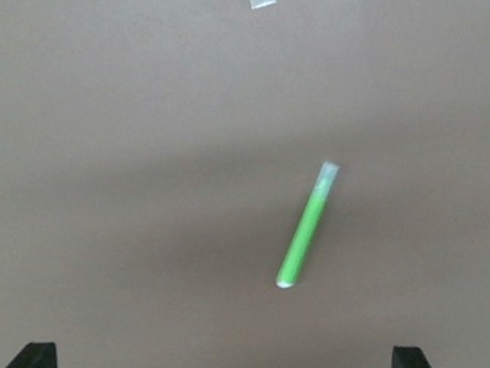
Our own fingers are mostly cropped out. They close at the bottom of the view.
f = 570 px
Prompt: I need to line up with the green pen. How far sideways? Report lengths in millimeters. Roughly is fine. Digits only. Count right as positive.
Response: 54

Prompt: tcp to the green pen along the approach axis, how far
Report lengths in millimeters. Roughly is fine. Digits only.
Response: 385

